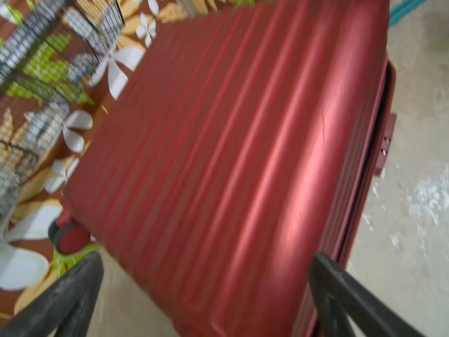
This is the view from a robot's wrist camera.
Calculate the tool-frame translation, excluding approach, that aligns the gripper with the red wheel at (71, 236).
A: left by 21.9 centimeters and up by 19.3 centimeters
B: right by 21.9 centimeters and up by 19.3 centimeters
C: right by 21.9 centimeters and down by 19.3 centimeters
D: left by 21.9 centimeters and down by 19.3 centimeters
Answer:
D
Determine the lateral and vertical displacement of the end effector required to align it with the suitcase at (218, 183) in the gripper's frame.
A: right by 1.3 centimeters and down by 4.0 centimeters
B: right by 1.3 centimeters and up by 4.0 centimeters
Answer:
A
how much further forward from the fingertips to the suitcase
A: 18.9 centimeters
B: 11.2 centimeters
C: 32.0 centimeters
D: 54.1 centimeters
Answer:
B
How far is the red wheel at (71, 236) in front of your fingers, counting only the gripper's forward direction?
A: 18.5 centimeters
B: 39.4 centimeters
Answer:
A
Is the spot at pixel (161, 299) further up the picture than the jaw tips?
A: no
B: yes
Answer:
A
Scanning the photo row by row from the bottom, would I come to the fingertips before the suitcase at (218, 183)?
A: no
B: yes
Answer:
B
